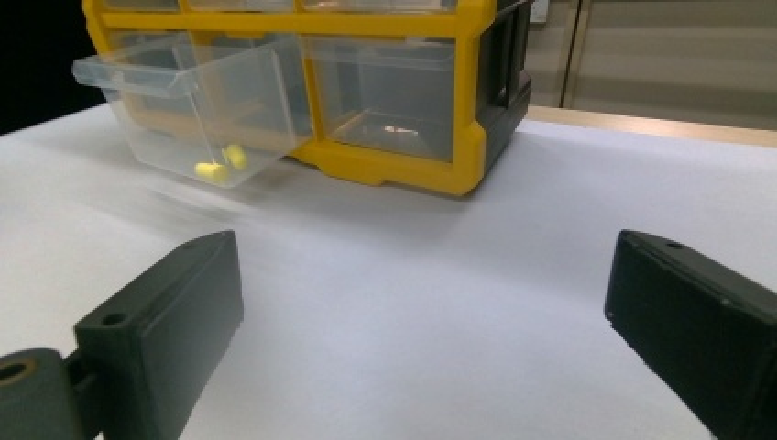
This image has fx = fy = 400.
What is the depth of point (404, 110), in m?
0.276
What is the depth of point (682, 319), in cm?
7.3
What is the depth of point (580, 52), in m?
1.270
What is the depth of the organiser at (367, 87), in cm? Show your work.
True size ≈ 32.1 cm
Edges: (107, 97), (528, 97)
Size in the image = 528 - 107 = 421 px
Depth = focal length · true size / size in the image = 400 · 32.1 / 421 = 30.5 cm
